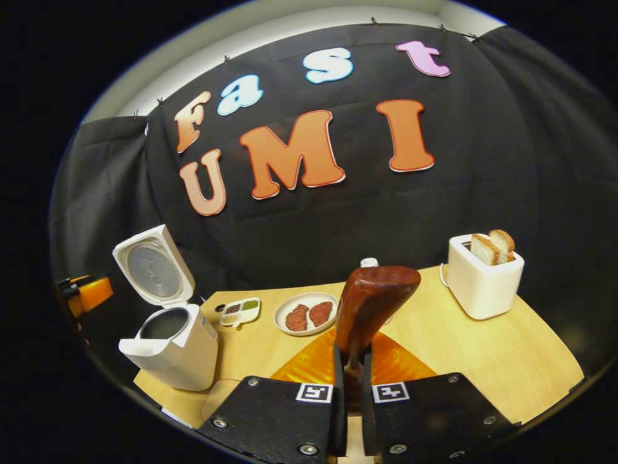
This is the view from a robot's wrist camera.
1. Judging from the image, how far is the dark brown wooden spoon seen at x=373, y=303 from pixel x=362, y=314 (cm)?
0.9 cm
2. How far does the camera sit from pixel x=408, y=178?
Options: 30.5 cm | 59.7 cm | 116.9 cm | 15.6 cm
59.7 cm
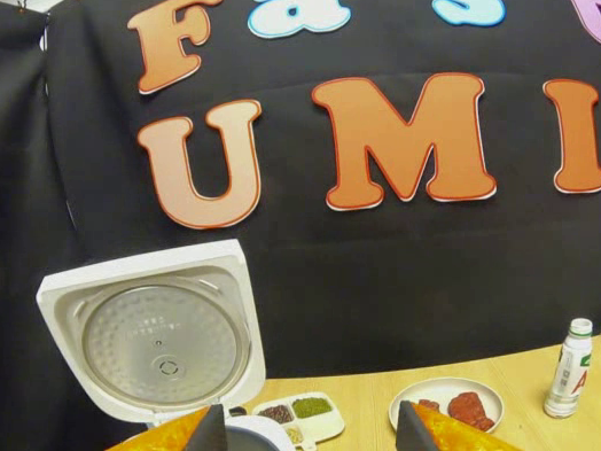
3. Judging from the image, how far is pixel x=471, y=395 from pixel x=391, y=49?
Options: 80.4 cm | 54.4 cm | 118.9 cm | 36.8 cm
80.4 cm
4. How far does the camera sit from pixel x=471, y=395?
Options: 54.3 cm | 105.6 cm
54.3 cm
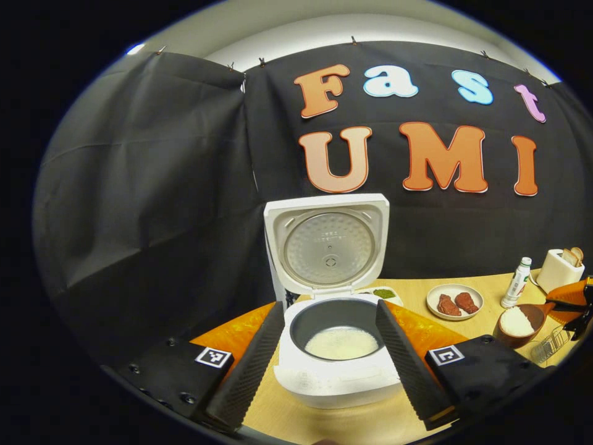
5. Judging from the image, how far is pixel x=218, y=176 from the table seen at x=475, y=327?
Options: 374.8 cm | 116.5 cm | 253.9 cm | 172.0 cm
116.5 cm
6. How far does the camera sit from the table seen at x=475, y=327?
Options: 29.4 cm | 14.0 cm | 130.2 cm | 61.9 cm
29.4 cm
